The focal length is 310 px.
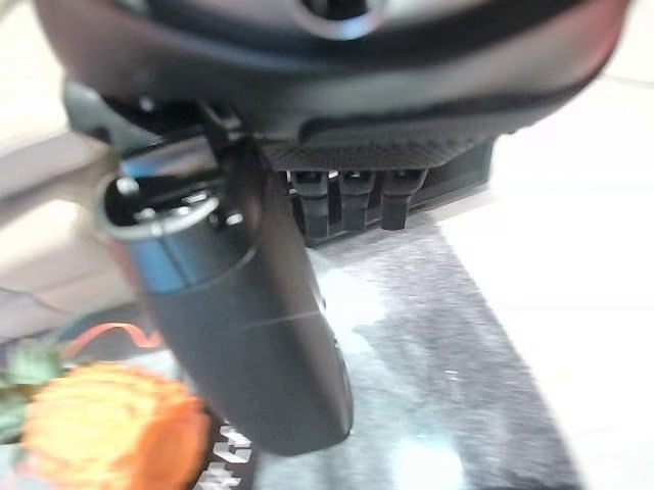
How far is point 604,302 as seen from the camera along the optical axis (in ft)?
1.629

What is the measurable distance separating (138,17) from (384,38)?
0.031 meters

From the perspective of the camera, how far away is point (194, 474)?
0.804 ft

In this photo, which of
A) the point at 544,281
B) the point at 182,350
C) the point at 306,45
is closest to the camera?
the point at 306,45

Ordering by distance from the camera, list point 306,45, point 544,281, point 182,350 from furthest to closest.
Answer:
point 544,281 → point 182,350 → point 306,45

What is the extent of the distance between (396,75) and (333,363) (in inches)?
2.68

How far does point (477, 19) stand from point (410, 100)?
1.2cm

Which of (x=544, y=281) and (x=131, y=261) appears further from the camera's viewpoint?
(x=544, y=281)

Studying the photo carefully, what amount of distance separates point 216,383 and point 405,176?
9.5 cm

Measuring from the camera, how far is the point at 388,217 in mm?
154

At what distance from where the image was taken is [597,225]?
1.836 ft

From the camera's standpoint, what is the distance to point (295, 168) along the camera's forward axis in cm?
8.1

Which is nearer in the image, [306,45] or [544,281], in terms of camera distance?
[306,45]

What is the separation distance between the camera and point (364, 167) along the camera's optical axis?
81mm

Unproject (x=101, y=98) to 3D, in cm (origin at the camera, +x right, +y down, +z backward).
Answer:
(-3.3, -2.3, -4.7)

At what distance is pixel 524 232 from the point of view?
59.2 centimetres

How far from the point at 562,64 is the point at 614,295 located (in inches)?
25.02

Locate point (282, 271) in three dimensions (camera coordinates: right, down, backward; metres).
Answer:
(-0.008, 0.003, -0.063)

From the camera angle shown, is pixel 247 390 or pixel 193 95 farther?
pixel 247 390

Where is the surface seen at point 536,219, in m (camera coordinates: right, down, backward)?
(0.414, -0.065, -0.598)

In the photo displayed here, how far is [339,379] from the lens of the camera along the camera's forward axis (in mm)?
87

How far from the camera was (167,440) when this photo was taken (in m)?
0.232

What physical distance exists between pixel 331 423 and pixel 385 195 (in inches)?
3.68
